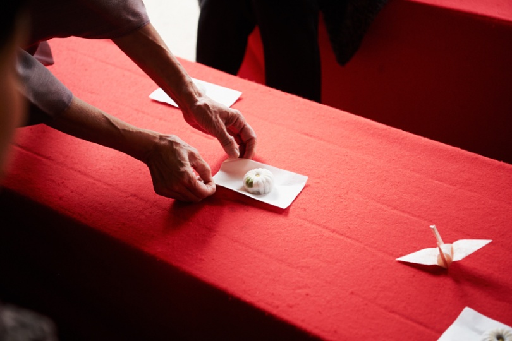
Question: Actual length of the origami paper crane at (444, 251), please.
1. 25 cm
2. 43 cm
3. 14 cm
Answer: 3

Question: Please estimate how far the white paper square at (280, 187) lies from the origami paper crane at (444, 251).
1. 29 cm
2. 16 cm
3. 53 cm
4. 9 cm
Answer: 1

